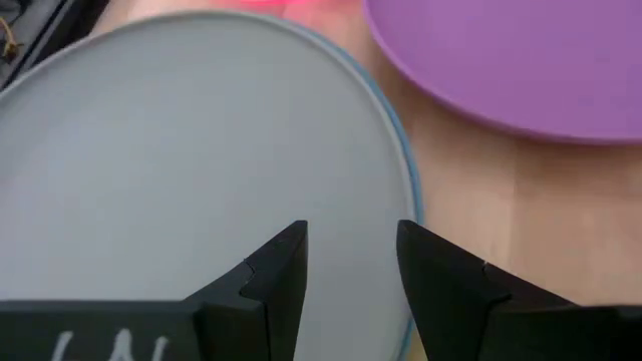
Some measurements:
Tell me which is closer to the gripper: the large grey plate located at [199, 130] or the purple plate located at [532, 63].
the large grey plate
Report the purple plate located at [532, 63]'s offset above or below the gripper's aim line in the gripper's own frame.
5.7 cm up
